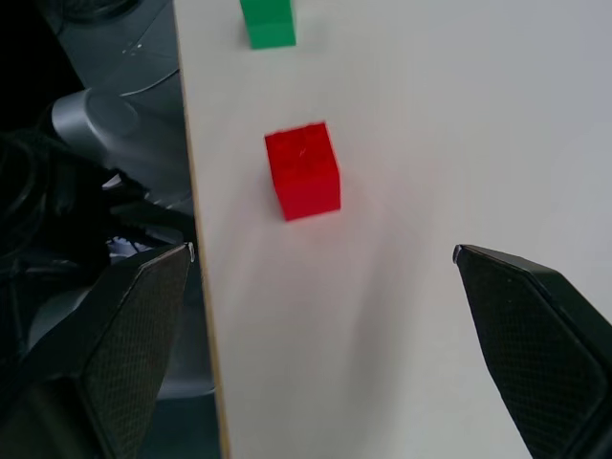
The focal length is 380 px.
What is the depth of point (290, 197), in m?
0.18
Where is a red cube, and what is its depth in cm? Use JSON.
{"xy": [303, 171], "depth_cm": 17.2}
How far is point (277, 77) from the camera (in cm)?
25.0
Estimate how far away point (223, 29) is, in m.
0.28
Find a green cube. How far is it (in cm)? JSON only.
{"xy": [269, 23], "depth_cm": 24.3}
